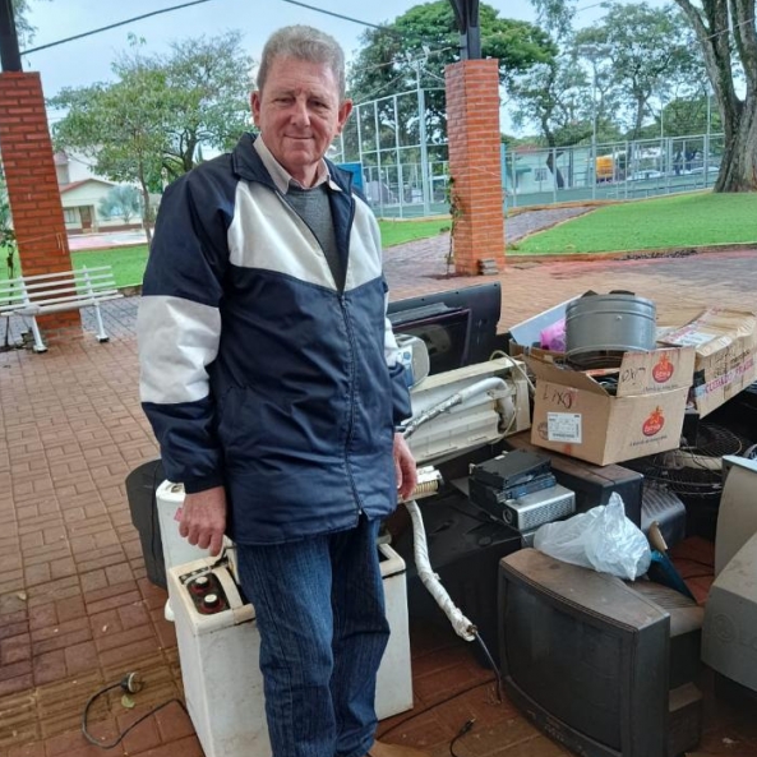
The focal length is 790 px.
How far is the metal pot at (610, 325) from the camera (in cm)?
291.4
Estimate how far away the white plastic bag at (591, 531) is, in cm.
216.2
